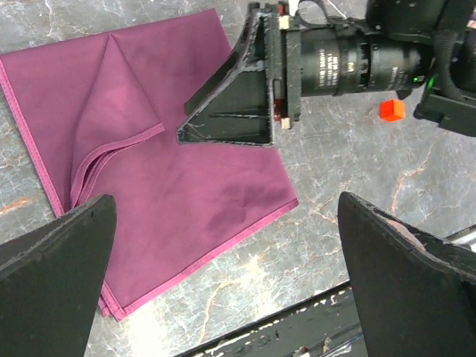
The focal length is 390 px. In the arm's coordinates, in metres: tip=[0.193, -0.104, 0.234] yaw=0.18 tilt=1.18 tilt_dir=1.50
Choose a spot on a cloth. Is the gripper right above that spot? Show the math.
Cloth: at (99, 89)
Going straight down, the gripper lands at: (94, 224)
Gap right in the picture ≈ -0.006 m
Gap up in the picture ≈ 0.126 m
Picture right, in the arm's axes = (cos(yaw), sin(yaw)) = (cos(0.18), sin(0.18)) = (0.984, 0.179)
Picture up, in the arm's axes = (-sin(yaw), cos(yaw)) = (-0.179, 0.984)
Move = gap right · picture right + gap up · picture up = -0.006 · (0.984, 0.179) + 0.126 · (-0.179, 0.984) = (-0.028, 0.123) m
New position = tip + move = (0.193, -0.104) + (-0.028, 0.123) = (0.165, 0.019) m
Length of the move = √((-0.028)² + 0.123²) = 0.126 m
Lined up (within 0.02 m)? 0.126 ≥ 0.02, so no
